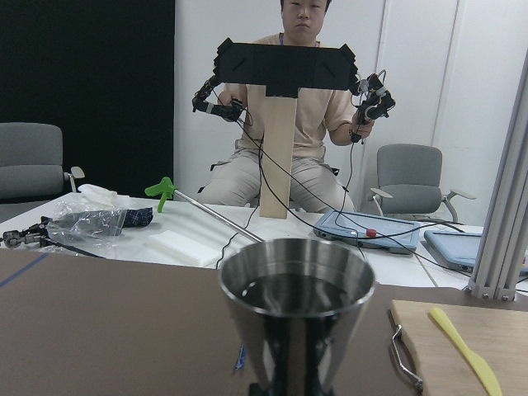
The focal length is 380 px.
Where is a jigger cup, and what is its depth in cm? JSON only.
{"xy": [298, 317], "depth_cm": 18.3}
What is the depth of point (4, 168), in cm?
217.6
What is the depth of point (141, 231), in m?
1.10
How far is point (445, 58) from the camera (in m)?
2.32
